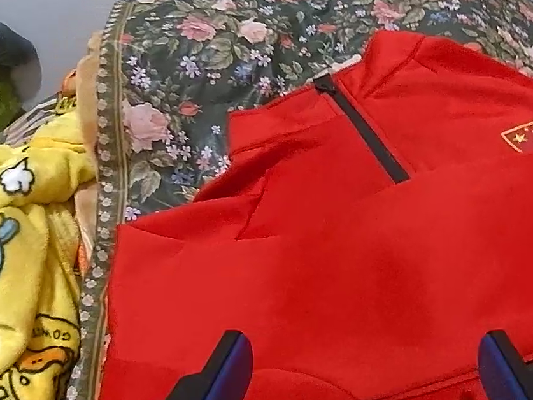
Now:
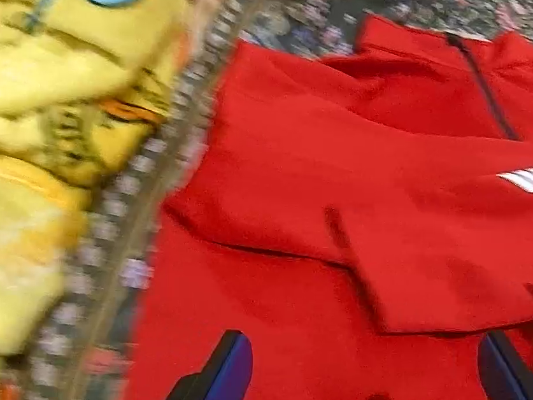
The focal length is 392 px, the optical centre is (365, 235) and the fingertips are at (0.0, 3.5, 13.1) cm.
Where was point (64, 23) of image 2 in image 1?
out of view
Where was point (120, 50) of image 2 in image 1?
[8, 319]
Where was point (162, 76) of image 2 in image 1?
[58, 308]
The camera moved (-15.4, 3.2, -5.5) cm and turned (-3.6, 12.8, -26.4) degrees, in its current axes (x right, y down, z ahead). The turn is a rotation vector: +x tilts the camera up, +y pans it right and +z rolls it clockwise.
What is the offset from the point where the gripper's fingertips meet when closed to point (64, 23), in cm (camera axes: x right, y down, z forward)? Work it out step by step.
In image 1: out of view, so can't triangulate
Estimated depth ~ 16.1 cm
Right of the camera ~ -18.6 cm
Down from the camera ~ -13.1 cm
Offset = (right, down, depth) - fingertips = (-18.6, -13.1, 16.1) - (0.0, 3.5, 13.1) = (-18.6, -16.6, 3.0) cm
Between the fingers? no
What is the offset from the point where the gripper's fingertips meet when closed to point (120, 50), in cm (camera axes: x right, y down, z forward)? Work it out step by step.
In image 1: (8, 319)
Lens distortion: too large to triangulate
Estimated depth ~ 18.8 cm
Right of the camera ~ -15.2 cm
Down from the camera ~ -11.5 cm
Offset = (right, down, depth) - fingertips = (-15.2, -11.5, 18.8) - (0.0, 3.5, 13.1) = (-15.2, -15.0, 5.7) cm
Between the fingers? no
